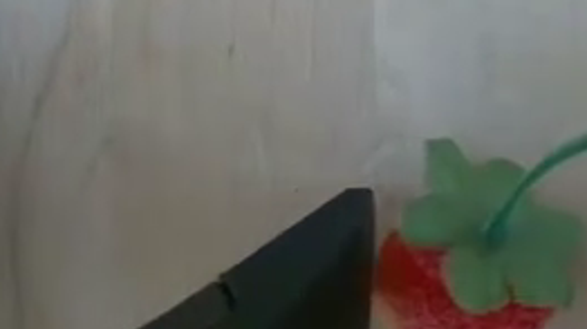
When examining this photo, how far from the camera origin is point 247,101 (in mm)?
120

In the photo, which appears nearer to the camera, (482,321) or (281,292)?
(281,292)

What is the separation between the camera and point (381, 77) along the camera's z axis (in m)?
0.112

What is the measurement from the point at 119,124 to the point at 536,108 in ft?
0.225

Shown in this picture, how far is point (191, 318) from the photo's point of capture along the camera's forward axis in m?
0.071

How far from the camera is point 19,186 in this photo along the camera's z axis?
13.6cm

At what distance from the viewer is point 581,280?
10.1cm

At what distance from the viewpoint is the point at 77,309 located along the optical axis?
0.438 ft

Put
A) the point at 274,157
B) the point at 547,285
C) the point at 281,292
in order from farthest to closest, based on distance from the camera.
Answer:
the point at 274,157 > the point at 547,285 > the point at 281,292

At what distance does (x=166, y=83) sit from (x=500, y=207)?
5.8 cm

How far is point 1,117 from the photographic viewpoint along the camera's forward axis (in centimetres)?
13.7

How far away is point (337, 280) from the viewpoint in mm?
85

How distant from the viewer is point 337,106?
0.115 meters

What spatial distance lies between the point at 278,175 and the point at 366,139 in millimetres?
15

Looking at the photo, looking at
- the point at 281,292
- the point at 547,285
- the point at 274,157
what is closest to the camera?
the point at 281,292

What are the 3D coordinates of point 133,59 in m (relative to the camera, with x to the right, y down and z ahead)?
(-0.026, -0.018, 0.127)

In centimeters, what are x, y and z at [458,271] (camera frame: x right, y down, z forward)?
(2.3, 1.5, 10.1)

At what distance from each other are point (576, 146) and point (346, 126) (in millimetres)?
36

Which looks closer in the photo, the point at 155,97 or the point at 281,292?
the point at 281,292

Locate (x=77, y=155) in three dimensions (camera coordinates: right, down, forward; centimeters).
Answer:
(-3.5, -0.2, 13.2)

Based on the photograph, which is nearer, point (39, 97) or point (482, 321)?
point (482, 321)

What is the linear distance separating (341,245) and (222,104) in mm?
43

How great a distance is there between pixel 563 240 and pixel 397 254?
0.024m
